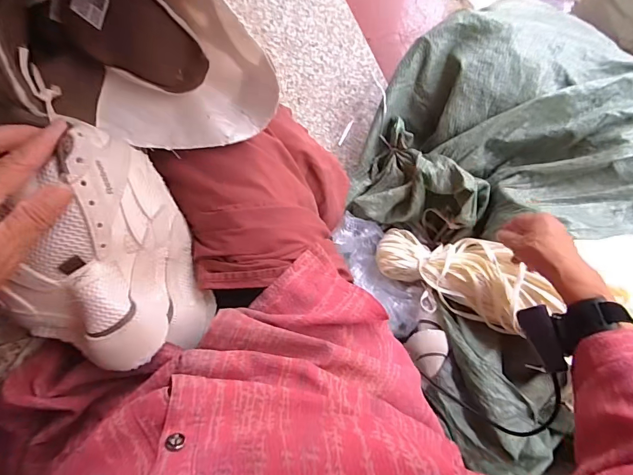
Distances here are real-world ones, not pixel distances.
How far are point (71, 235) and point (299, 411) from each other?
0.673 feet

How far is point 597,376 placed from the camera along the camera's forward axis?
13.19 inches

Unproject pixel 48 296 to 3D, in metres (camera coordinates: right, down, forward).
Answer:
(-0.198, 0.044, 0.280)

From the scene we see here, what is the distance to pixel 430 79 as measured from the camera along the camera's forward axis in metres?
0.719

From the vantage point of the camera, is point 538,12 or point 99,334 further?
point 538,12

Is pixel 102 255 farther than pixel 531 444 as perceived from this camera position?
No

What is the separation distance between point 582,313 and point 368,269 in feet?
1.262

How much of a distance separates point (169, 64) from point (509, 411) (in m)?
0.609

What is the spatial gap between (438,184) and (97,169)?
0.518 meters

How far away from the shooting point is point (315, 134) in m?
0.830

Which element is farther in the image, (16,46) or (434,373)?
(434,373)

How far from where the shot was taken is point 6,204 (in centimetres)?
24.4

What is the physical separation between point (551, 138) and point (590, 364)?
42.2cm

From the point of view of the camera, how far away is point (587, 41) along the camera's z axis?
0.649 m

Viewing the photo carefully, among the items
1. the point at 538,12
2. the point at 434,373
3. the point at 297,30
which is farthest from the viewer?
the point at 297,30

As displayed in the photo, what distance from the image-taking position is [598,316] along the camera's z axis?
0.364 metres

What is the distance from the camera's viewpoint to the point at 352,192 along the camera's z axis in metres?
0.724

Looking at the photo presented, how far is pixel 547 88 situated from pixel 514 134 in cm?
8.6

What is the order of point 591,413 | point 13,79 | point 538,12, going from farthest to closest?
point 538,12
point 591,413
point 13,79

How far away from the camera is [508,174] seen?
2.100ft

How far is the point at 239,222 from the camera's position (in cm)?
34.3

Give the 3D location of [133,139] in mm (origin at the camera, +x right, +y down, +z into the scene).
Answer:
(-166, -89, 343)

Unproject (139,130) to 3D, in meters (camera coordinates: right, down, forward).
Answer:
(-0.161, -0.098, 0.346)
